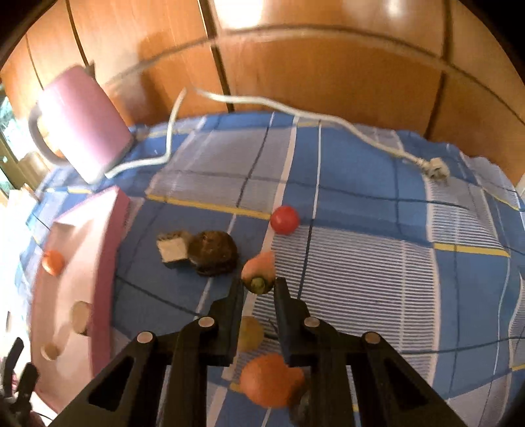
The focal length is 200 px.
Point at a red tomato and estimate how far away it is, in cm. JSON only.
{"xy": [284, 219], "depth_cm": 17.4}
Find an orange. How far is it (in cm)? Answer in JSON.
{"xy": [267, 379], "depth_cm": 9.1}
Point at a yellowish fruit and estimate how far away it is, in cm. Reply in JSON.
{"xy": [250, 332], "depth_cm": 12.4}
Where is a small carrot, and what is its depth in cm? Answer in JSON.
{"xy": [259, 268], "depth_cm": 11.6}
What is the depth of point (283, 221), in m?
0.174
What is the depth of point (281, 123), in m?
0.274
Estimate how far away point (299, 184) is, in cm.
21.5
